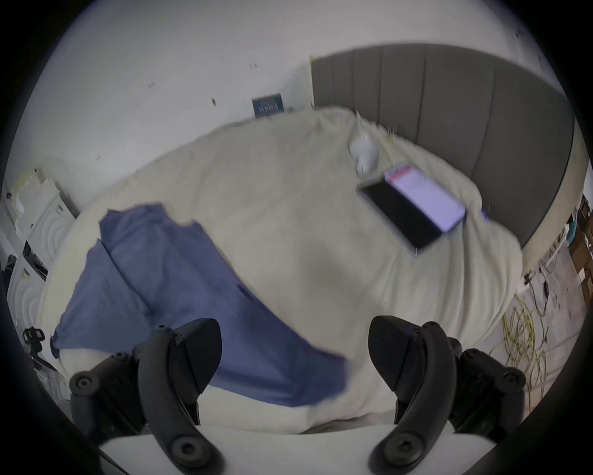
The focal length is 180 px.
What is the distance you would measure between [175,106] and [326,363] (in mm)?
1302

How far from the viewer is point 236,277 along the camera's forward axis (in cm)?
21.7

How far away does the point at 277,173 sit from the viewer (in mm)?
346

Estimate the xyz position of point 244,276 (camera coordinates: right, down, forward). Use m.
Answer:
(-0.069, 0.051, 0.218)

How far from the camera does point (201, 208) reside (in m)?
0.32

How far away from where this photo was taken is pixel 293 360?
0.491 ft

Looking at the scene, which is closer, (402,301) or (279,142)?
(402,301)

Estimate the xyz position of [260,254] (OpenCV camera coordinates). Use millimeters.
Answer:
(-50, 22, 237)

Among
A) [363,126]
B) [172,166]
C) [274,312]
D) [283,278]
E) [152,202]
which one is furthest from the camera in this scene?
[172,166]

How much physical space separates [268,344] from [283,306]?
0.04 m

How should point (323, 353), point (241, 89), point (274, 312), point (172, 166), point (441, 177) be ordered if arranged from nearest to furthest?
point (323, 353) → point (274, 312) → point (441, 177) → point (172, 166) → point (241, 89)

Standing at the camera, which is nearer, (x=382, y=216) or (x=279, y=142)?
(x=382, y=216)

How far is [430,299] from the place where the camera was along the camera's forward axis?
16.2 centimetres

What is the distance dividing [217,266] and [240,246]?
1.75 inches

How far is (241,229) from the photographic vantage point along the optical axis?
10.57 inches

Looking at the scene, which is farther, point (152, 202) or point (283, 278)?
point (152, 202)

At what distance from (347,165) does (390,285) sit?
258mm

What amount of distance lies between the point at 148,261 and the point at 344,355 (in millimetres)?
333

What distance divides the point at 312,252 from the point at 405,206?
0.18 meters

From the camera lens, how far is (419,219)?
0.761 ft

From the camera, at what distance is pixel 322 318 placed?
6.93 inches

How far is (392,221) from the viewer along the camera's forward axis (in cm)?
24.0

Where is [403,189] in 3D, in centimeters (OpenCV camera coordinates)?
(19.4, -8.8, 27.4)
